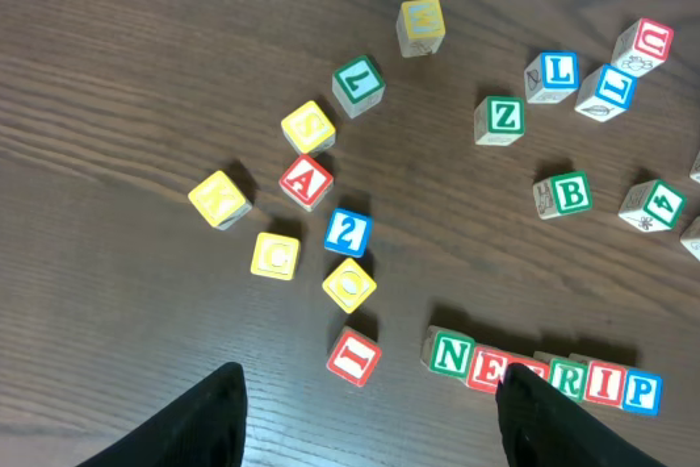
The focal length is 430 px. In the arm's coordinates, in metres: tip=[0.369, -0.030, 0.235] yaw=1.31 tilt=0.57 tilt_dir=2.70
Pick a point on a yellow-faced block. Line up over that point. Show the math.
Yellow-faced block: pixel (350, 287)
Going straight down, the gripper lands at: (331, 312)
Error right in the picture ≈ 0.012 m
Error up in the picture ≈ 0.021 m
Picture right, in the arm's axes = (cos(yaw), sin(yaw)) = (cos(1.31), sin(1.31)) = (0.258, 0.966)
Picture up, in the arm's axes = (-sin(yaw), cos(yaw)) = (-0.966, 0.258)
Move = error right * picture right + error up * picture up = 0.012 * (0.258, 0.966) + 0.021 * (-0.966, 0.258) = (-0.017, 0.017) m
New position = tip + move = (0.369, -0.030) + (-0.017, 0.017) = (0.352, -0.013) m
Distance to move = sqrt((-0.017)^2 + 0.017^2) = 0.024 m
Already lined up (within 0.02 m)? 0.024 >= 0.02, so no
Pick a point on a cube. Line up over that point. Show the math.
Cube: pixel (653, 203)
Going straight down, the gripper lands at: (331, 312)
Error right in the picture ≈ 0.252 m
Error up in the picture ≈ 0.089 m
Picture right, in the arm's axes = (cos(yaw), sin(yaw)) = (cos(1.31), sin(1.31)) = (0.258, 0.966)
Picture up, in the arm's axes = (-sin(yaw), cos(yaw)) = (-0.966, 0.258)
Move = error right * picture right + error up * picture up = 0.252 * (0.258, 0.966) + 0.089 * (-0.966, 0.258) = (-0.021, 0.266) m
New position = tip + move = (0.369, -0.030) + (-0.021, 0.266) = (0.348, 0.236) m
Distance to move = sqrt((-0.021)^2 + 0.266^2) = 0.267 m
Already lined up (within 0.02 m)? 0.267 >= 0.02, so no
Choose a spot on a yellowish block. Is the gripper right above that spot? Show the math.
Yellowish block: pixel (222, 204)
Going straight down, the gripper lands at: (331, 312)
Error right in the picture ≈ -0.080 m
Error up in the picture ≈ 0.078 m
Picture right, in the arm's axes = (cos(yaw), sin(yaw)) = (cos(1.31), sin(1.31)) = (0.258, 0.966)
Picture up, in the arm's axes = (-sin(yaw), cos(yaw)) = (-0.966, 0.258)
Move = error right * picture right + error up * picture up = -0.080 * (0.258, 0.966) + 0.078 * (-0.966, 0.258) = (-0.096, -0.057) m
New position = tip + move = (0.369, -0.030) + (-0.096, -0.057) = (0.273, -0.087) m
Distance to move = sqrt((-0.096)^2 + (-0.057)^2) = 0.112 m
Lined up (within 0.02 m)? 0.112 >= 0.02, so no
